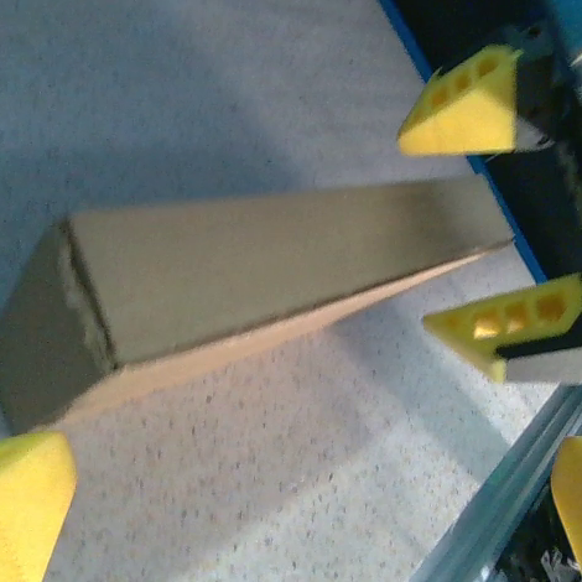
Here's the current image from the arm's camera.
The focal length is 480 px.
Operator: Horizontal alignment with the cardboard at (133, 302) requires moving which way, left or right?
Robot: Left
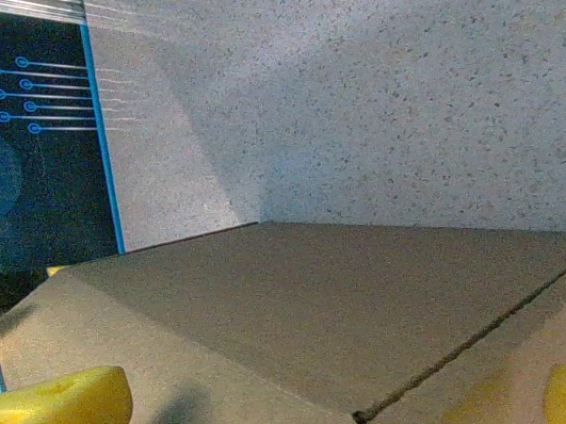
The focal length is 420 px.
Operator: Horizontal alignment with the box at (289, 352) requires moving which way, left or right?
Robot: Left
